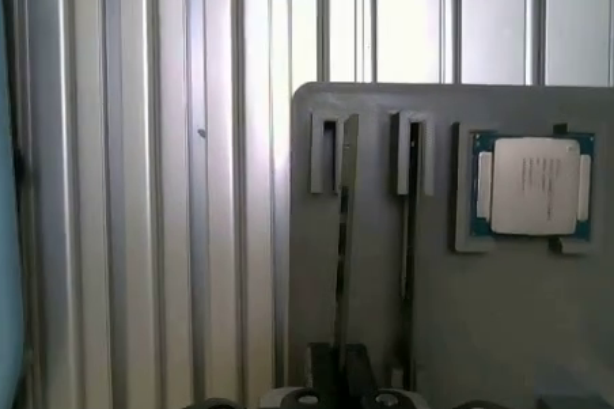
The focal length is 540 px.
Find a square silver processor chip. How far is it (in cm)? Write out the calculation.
Position in the image: (534, 170)
Opposite edges: (534, 235), (536, 137)
Apparent size = √((536 - 534)² + (235 - 137)²) = 98 px
Actual size ≈ 4.2 cm
Depth = focal length × actual size / apparent size = 540 × 4.2 / 98 = 23.1 cm
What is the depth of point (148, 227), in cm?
25.7
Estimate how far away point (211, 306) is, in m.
0.258
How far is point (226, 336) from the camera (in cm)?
25.9
